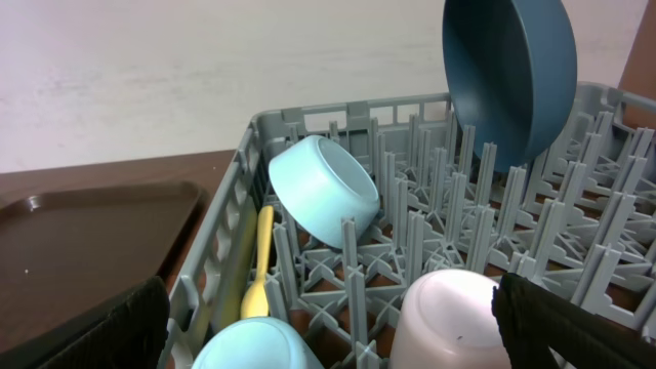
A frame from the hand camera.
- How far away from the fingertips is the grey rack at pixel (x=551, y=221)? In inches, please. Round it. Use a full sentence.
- From the end effector fingertips to the grey rack at pixel (x=551, y=221) it is 9 inches.
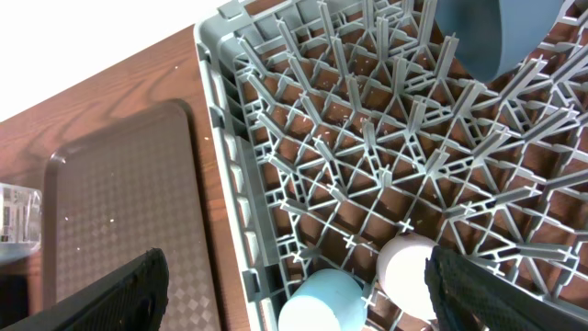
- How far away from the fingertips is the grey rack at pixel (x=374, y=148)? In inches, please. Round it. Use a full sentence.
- From the end effector fingertips to the grey rack at pixel (x=374, y=148) it is 12 inches.
